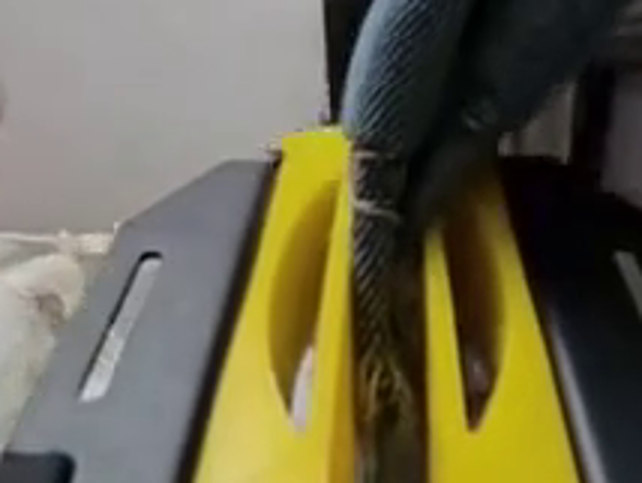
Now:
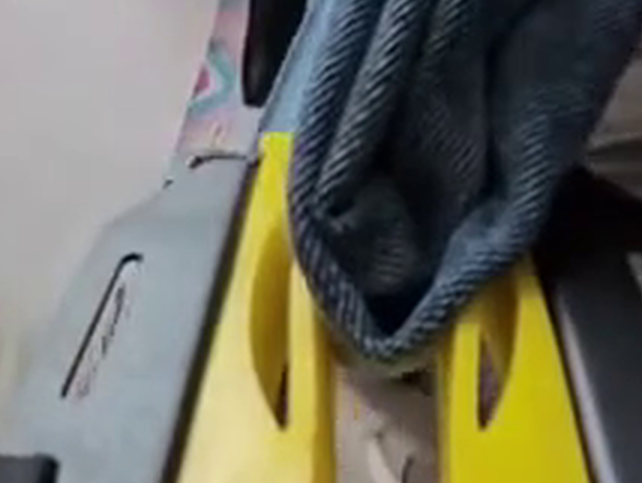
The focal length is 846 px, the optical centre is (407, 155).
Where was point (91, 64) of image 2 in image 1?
out of view
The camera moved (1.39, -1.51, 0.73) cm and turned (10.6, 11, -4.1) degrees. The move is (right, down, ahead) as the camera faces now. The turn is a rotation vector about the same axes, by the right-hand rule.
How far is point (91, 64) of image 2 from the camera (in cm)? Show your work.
Match in image 1: out of view, so can't triangulate
Estimated depth ≈ 226.5 cm
